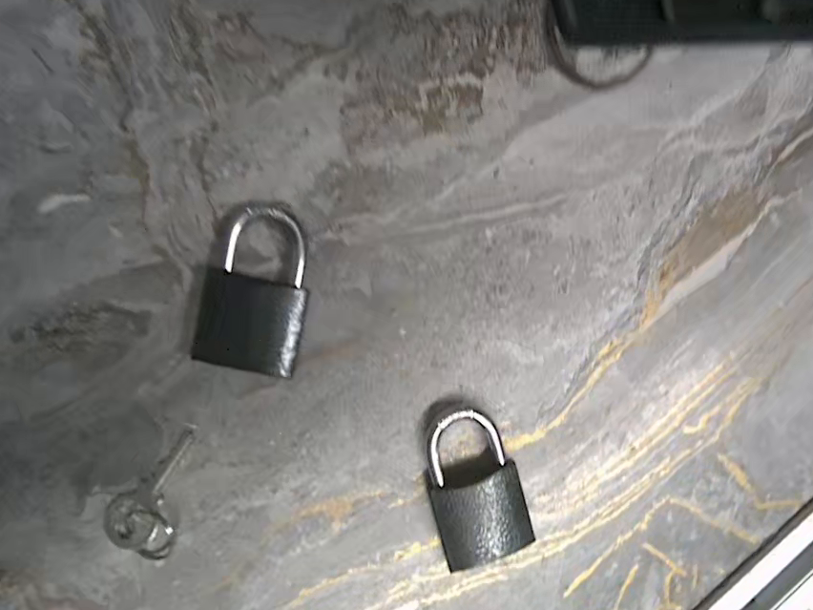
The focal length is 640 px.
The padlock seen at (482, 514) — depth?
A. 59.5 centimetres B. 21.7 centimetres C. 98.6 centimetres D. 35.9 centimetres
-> B
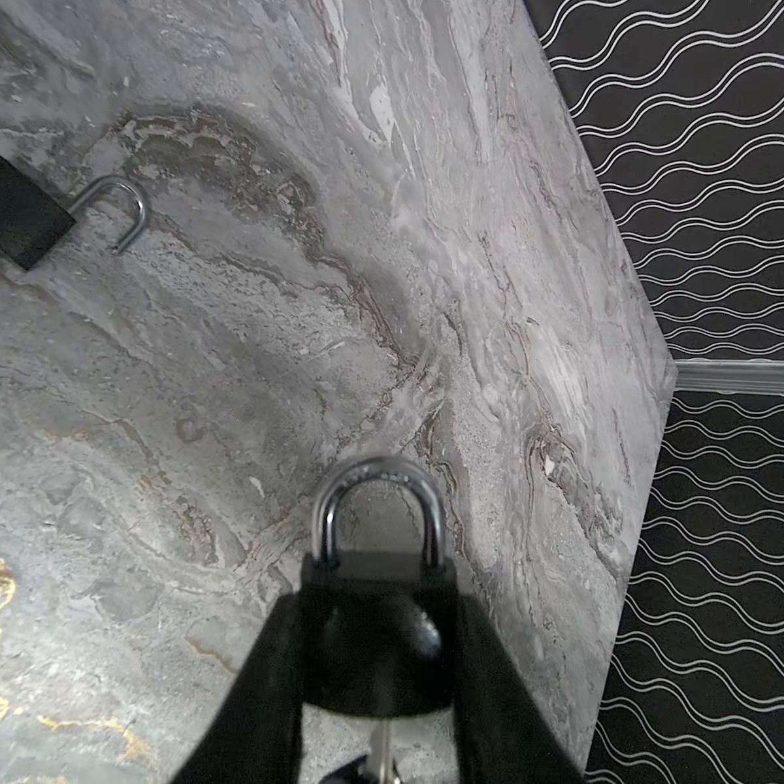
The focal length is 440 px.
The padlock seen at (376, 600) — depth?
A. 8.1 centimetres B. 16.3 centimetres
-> A
